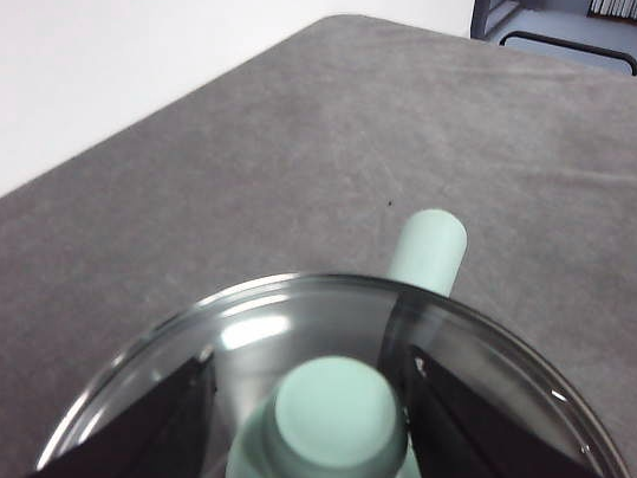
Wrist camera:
The scene depth at the spot at pixel <455, 452> is 8.8 cm.
Relative to the camera, the spot at pixel <166, 365> sits at a depth of 18.3 cm.
Measured point to point, the spot at pixel <296, 435> and the spot at pixel <111, 232> are 36.4 cm apart.
The spot at pixel <111, 232> is at a depth of 43.2 cm.
